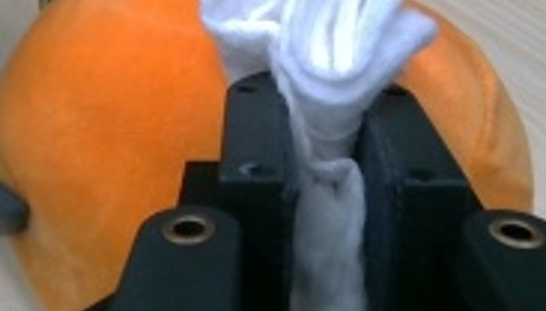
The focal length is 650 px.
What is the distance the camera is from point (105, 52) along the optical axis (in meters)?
0.120

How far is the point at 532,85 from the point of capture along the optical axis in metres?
0.270

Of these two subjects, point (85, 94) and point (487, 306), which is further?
point (85, 94)

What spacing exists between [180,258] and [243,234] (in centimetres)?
1.2

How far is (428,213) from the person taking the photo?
2.95 inches

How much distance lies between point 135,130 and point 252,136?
0.127 ft

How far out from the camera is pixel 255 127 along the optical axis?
85mm

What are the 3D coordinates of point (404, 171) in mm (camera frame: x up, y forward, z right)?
(-2, 76, 15)

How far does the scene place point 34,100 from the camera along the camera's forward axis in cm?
12.9

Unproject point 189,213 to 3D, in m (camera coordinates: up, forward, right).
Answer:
(-0.006, 0.071, -0.009)

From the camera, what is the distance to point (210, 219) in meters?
0.070

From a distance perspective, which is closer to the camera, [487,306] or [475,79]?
[487,306]

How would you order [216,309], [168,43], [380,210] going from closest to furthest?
1. [216,309]
2. [380,210]
3. [168,43]

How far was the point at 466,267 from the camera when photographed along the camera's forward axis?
0.222 feet

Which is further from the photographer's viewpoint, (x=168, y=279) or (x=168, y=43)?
(x=168, y=43)

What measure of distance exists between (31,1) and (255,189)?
266mm

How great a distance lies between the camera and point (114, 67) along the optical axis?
118 millimetres

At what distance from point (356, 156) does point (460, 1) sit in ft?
0.750

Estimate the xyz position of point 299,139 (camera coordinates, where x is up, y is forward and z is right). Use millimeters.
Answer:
(3, 94, 4)

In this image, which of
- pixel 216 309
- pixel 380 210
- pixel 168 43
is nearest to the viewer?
pixel 216 309

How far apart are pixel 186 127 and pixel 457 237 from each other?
56 millimetres

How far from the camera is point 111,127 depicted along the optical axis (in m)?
0.117
